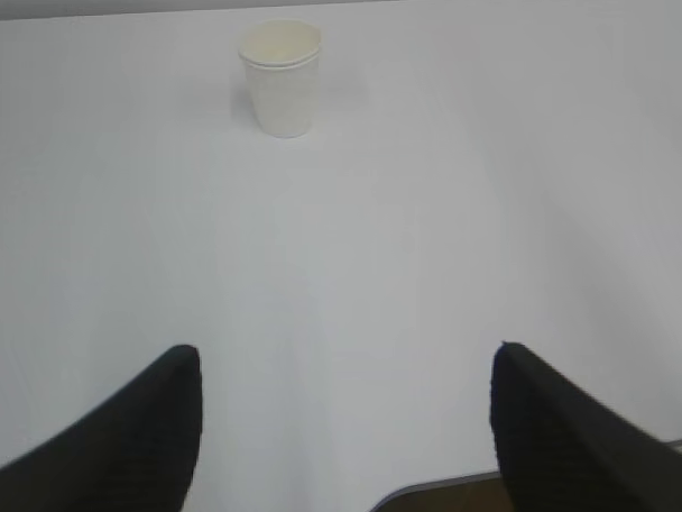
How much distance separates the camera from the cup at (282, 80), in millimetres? 464 millimetres
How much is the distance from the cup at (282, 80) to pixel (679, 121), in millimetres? 390 millimetres
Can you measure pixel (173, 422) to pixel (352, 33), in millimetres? 605 millimetres
